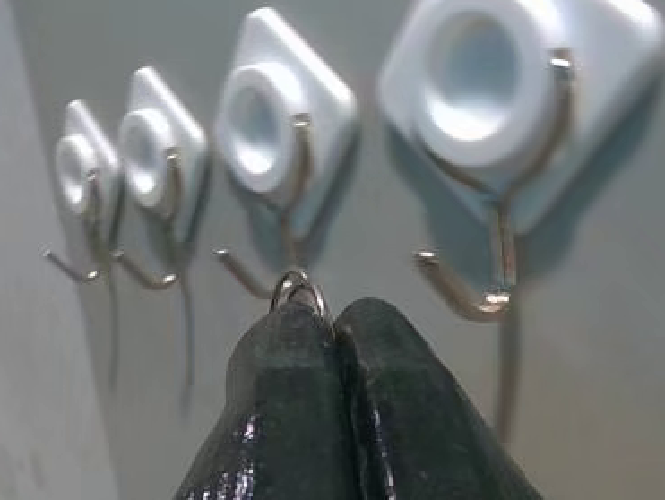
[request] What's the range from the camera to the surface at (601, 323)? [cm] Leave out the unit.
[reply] 11.4
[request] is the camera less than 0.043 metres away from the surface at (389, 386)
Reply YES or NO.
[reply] NO
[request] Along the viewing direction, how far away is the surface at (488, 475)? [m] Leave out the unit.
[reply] 0.064
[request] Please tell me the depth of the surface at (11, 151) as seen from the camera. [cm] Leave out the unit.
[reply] 33.7
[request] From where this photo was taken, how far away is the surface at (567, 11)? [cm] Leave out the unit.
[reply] 10.8
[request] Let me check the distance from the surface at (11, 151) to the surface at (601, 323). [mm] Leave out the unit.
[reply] 300
